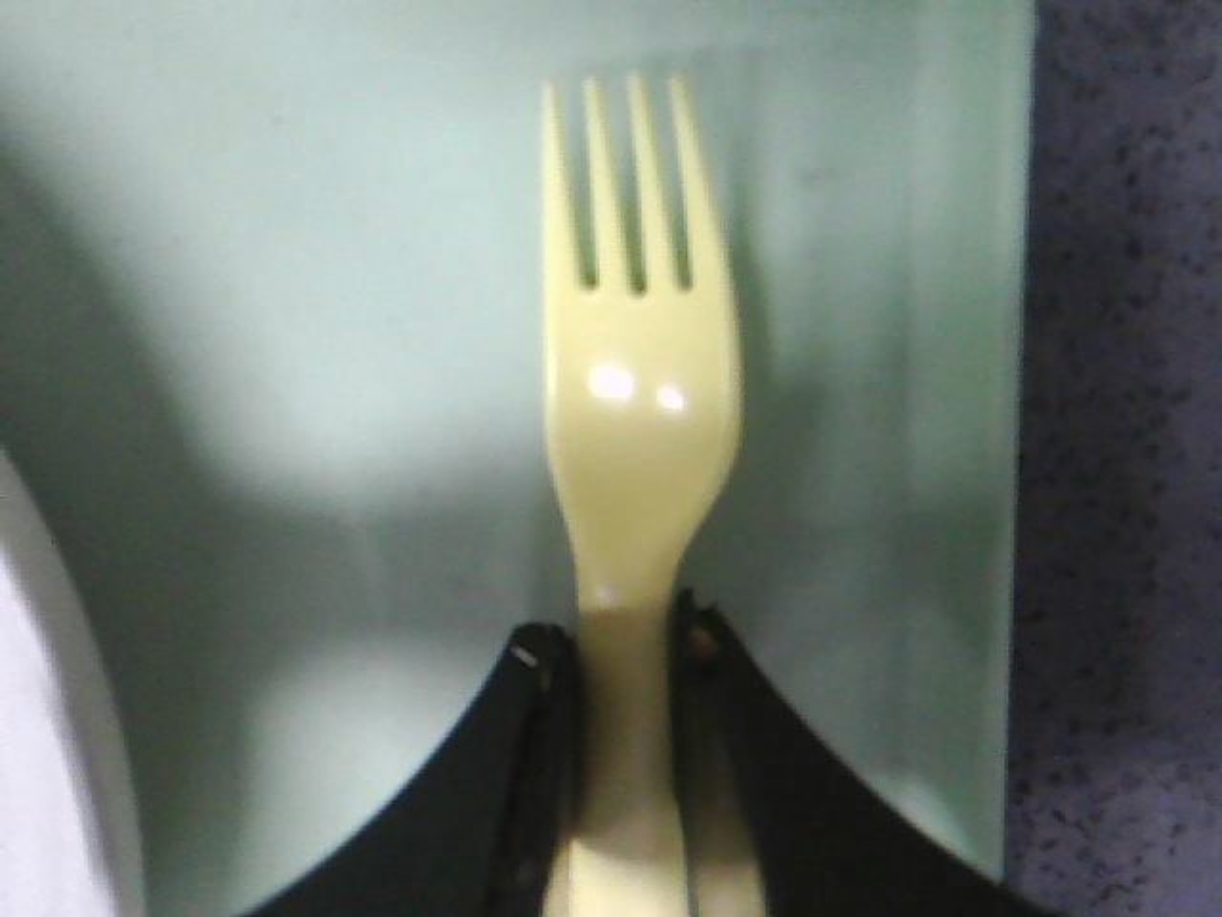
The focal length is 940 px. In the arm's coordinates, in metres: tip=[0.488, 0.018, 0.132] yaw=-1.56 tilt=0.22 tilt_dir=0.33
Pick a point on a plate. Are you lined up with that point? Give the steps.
Plate: pixel (273, 419)
Spot straight below the gripper: (629, 694)
Gap right in the picture ≈ -0.046 m
Gap up in the picture ≈ 0.034 m
Picture right, in the arm's axes = (cos(yaw), sin(yaw)) = (cos(-1.56), sin(-1.56)) = (0.011, -1.000)
Picture up, in the arm's axes = (-sin(yaw), cos(yaw)) = (1.000, 0.011)
Move = gap right × picture right + gap up × picture up = -0.046 × (0.011, -1.000) + 0.034 × (1.000, 0.011) = (0.033, 0.046) m
Target = tip + move = (0.488, 0.018) + (0.033, 0.046) = (0.521, 0.064) m
Length of the move = √(0.033² + 0.046²) = 0.057 m
Lined up (within 0.02 m)? 0.057 ≥ 0.02, so no
